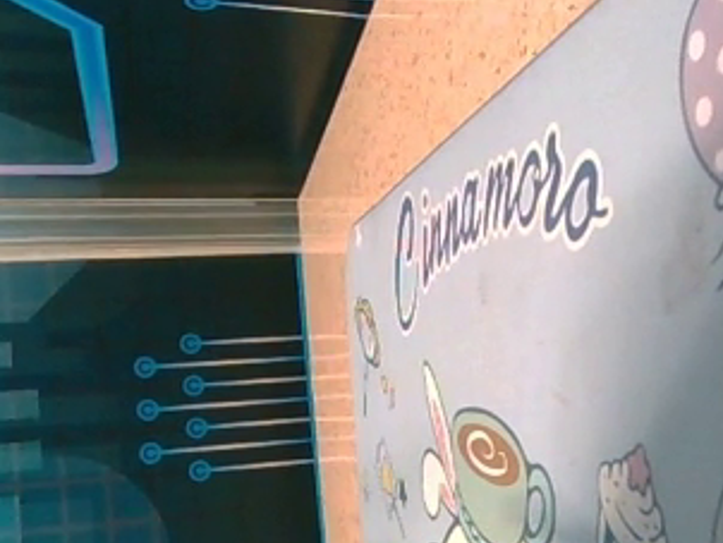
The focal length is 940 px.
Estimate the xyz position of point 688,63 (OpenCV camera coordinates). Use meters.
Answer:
(0.026, -0.016, 0.074)

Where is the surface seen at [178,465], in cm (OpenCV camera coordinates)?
(-15.4, 16.5, 79.8)

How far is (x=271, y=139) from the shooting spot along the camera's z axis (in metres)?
0.725

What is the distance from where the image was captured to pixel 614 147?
86 mm

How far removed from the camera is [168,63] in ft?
1.994

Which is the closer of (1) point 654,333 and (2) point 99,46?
(1) point 654,333

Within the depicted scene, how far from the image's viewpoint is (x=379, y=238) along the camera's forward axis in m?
0.163

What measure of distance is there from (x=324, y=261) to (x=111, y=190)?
0.219 metres

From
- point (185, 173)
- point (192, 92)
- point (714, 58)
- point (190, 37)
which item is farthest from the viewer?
point (185, 173)

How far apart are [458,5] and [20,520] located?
0.583 meters

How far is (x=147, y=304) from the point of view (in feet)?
2.719

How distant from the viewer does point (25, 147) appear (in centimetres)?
70.9

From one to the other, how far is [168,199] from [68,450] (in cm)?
22.5

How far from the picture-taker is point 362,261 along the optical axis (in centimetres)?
17.5

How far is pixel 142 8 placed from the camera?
549 mm

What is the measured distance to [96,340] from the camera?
2.667 feet

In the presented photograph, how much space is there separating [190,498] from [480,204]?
2.367ft

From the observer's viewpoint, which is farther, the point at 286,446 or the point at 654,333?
the point at 286,446

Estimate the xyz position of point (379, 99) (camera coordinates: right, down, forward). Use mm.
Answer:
(10, -89, 504)

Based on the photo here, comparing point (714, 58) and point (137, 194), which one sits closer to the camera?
point (714, 58)

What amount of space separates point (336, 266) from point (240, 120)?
5.21 inches

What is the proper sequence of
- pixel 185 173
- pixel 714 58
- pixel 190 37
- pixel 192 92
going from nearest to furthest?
pixel 714 58, pixel 190 37, pixel 192 92, pixel 185 173

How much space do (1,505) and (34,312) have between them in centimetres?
16.1
